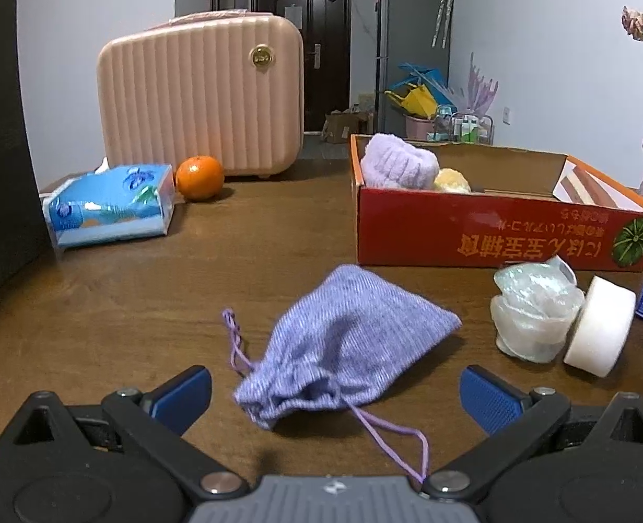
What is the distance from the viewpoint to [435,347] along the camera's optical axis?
24.2cm

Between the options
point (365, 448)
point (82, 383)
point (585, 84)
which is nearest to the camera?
point (365, 448)

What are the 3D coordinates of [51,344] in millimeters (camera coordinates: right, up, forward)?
(-205, -61, 240)

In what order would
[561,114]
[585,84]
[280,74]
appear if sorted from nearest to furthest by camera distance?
[280,74] → [585,84] → [561,114]

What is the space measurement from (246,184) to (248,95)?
12.5 centimetres

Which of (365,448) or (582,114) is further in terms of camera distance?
(582,114)

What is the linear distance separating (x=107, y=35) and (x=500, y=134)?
271.5cm

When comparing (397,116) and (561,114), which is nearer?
(561,114)

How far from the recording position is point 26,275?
0.328 meters

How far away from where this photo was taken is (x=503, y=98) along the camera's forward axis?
1.758m

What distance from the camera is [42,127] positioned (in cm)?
249.7

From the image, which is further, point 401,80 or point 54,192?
point 401,80

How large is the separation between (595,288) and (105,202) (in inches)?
17.14

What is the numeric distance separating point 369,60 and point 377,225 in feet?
15.391

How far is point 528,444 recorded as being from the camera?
6.7cm

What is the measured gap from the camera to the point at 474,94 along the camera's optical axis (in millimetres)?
2176

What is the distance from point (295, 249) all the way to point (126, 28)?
2822 millimetres

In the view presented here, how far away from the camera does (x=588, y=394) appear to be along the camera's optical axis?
0.634 feet

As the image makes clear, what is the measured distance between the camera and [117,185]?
0.383 m

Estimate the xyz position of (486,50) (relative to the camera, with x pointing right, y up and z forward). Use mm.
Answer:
(955, 1254, 1920)

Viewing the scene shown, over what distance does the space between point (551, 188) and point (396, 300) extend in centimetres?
43.1

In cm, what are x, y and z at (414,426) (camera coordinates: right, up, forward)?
(4.9, -8.7, 18.8)

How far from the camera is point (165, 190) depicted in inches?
16.24
